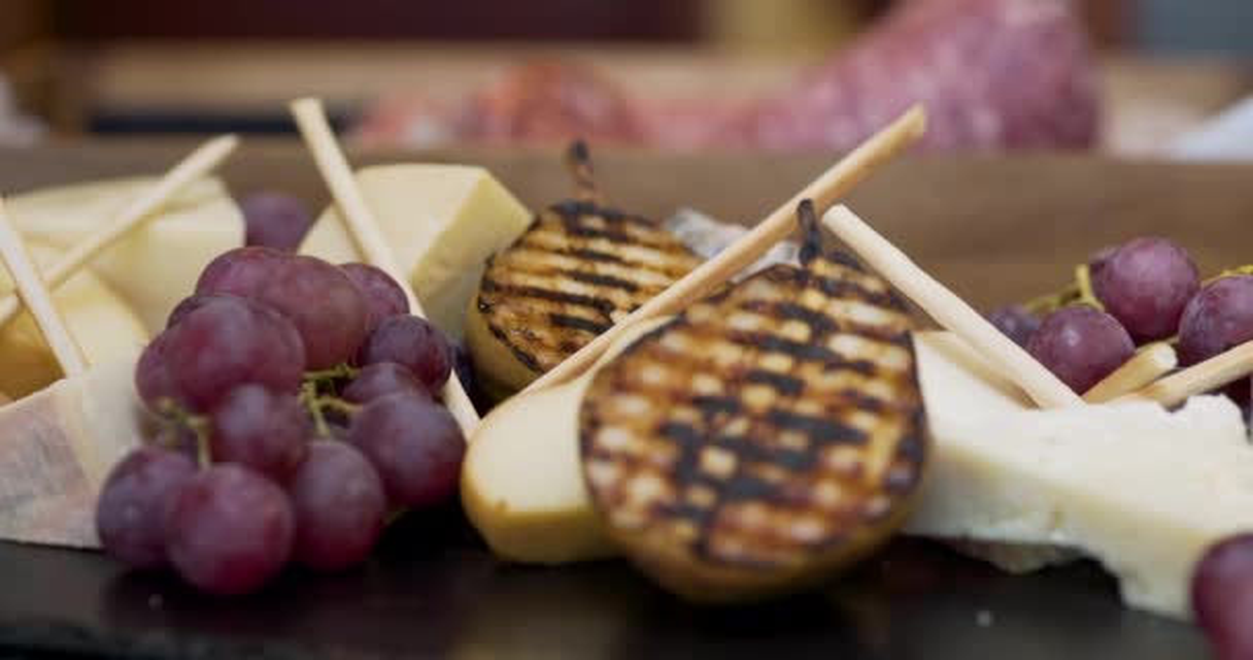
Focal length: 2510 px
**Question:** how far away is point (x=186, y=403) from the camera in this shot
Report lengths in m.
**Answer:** 0.450 metres

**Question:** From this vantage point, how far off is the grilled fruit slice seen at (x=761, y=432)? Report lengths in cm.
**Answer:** 42.6 centimetres

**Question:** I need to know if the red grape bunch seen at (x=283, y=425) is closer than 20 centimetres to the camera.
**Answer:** Nope

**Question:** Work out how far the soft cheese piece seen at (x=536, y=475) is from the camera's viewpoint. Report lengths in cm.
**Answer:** 45.2 centimetres

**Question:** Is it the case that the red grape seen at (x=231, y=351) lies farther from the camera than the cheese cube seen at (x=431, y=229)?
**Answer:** Nope

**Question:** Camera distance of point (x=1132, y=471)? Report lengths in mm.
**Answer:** 439 millimetres

